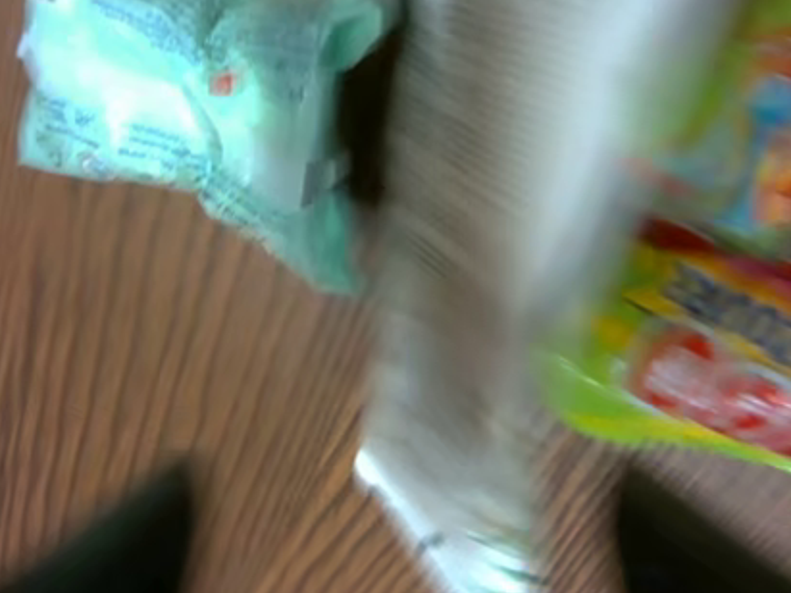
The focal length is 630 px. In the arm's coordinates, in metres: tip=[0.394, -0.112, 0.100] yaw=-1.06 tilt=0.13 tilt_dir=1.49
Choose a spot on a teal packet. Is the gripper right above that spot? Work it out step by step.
Teal packet: at (185, 52)
Spot straight below the gripper: (436, 259)
Error right in the image ≈ -0.055 m
Error up in the image ≈ 0.059 m
Image right, in the arm's axes = (cos(yaw), sin(yaw)) = (cos(-1.06), sin(-1.06)) = (0.489, -0.872)
Image up, in the arm's axes = (-sin(yaw), cos(yaw)) = (0.872, 0.489)
Move = error right × image right + error up × image up = -0.055 × (0.489, -0.872) + 0.059 × (0.872, 0.489) = (0.025, 0.077) m
Target = tip + move = (0.394, -0.112) + (0.025, 0.077) = (0.419, -0.035) m
Length of the move = √(0.025² + 0.077²) = 0.081 m
Lined up (within 0.02 m)? 0.081 ≥ 0.02, so no
